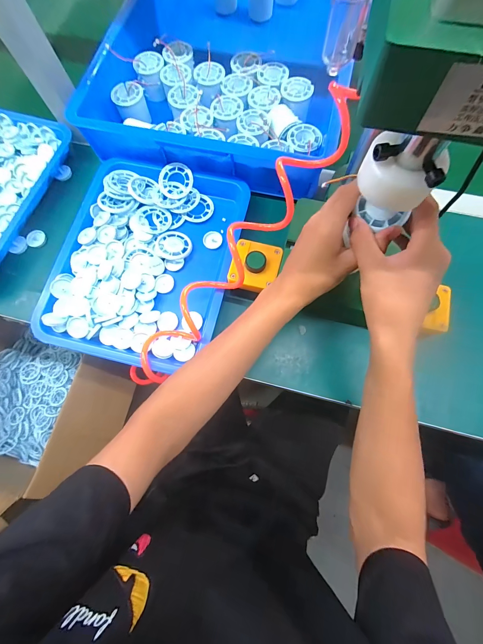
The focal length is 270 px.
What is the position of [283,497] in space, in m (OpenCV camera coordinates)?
(0.080, 0.332, 0.514)

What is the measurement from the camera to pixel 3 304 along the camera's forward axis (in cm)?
50.1

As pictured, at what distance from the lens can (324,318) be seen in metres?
0.439

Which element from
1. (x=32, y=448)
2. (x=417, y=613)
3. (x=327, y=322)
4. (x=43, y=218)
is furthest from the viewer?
(x=32, y=448)

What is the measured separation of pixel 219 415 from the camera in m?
0.538

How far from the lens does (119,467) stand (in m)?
0.262

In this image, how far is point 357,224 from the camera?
283mm

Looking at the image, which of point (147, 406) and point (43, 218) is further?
point (43, 218)

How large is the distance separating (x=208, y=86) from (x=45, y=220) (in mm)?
375

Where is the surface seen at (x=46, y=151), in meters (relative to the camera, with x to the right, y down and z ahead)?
(-0.342, -0.300, 0.477)

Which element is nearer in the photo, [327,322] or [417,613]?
[417,613]

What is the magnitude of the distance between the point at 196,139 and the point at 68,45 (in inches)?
22.44

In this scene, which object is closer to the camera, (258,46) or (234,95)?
(234,95)

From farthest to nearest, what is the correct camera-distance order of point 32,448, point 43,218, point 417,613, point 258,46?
point 32,448, point 258,46, point 43,218, point 417,613

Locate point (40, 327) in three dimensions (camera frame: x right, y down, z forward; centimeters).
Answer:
(-28.7, 0.8, 38.8)

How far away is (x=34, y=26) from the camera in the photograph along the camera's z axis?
0.385m

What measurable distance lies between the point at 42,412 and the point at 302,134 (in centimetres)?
102.5

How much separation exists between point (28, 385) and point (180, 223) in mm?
829

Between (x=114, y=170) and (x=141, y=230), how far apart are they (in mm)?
120

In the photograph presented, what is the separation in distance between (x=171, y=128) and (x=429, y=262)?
44.3cm

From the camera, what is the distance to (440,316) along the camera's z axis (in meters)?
0.360

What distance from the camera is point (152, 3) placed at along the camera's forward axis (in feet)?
1.767

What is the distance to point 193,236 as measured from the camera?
0.452 metres
